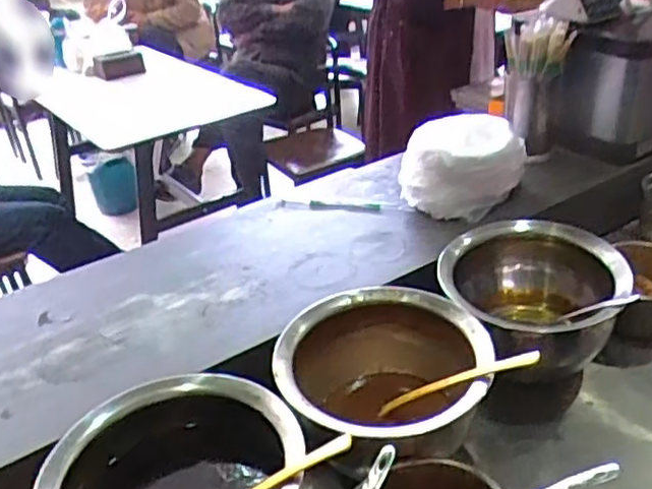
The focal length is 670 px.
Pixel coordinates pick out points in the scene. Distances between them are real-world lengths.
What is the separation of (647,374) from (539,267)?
20.9 centimetres

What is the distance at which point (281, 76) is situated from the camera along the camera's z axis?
2.86 m

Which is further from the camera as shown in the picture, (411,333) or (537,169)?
(537,169)

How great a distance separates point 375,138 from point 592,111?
4.858 ft

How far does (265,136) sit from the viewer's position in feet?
8.57

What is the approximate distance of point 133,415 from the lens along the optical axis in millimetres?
741

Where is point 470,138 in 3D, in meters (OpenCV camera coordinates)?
(0.228, -0.167, 1.043)

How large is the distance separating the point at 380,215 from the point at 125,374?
0.49 meters

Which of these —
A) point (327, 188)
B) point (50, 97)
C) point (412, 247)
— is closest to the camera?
point (412, 247)

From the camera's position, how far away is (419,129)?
3.493 feet

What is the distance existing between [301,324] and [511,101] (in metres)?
0.59

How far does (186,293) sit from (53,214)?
50.75 inches

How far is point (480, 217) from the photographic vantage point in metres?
1.06

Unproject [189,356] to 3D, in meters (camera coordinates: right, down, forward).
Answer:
(-0.166, 0.137, 0.836)

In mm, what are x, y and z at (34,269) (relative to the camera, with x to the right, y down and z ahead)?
(-858, 75, 2041)

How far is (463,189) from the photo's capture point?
104.3 cm

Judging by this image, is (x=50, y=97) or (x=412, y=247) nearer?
(x=412, y=247)

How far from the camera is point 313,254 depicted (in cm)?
100.1

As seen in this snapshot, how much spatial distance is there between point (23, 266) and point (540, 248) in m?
1.59

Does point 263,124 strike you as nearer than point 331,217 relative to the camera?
No

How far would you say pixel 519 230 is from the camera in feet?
3.21

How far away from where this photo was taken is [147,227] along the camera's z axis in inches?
84.80

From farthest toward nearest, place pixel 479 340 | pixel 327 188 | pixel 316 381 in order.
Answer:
pixel 327 188 → pixel 316 381 → pixel 479 340
